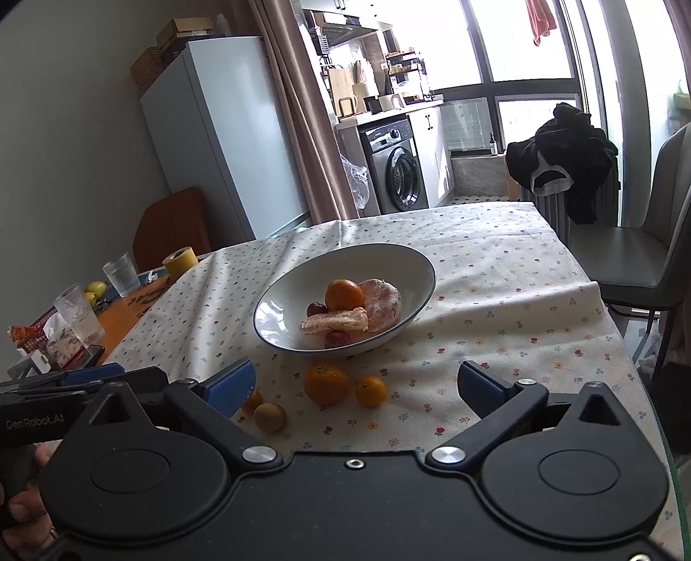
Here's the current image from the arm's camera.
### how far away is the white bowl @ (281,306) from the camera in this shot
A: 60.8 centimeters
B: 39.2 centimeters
B

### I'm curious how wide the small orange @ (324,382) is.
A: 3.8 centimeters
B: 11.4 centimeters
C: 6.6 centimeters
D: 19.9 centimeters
A

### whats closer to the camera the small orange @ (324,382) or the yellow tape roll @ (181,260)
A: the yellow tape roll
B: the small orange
B

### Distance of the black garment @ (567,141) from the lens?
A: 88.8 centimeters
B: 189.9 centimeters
A

